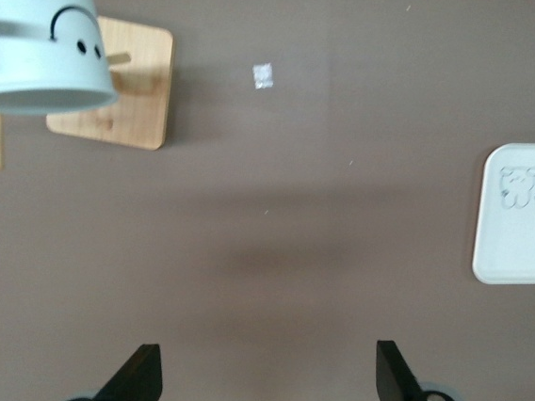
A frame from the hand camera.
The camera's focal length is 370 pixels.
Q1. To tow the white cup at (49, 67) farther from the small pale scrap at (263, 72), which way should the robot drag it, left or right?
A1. left

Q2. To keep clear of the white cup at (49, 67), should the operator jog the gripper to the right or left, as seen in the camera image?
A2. right

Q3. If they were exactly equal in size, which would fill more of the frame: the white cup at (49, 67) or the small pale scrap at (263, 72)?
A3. the white cup

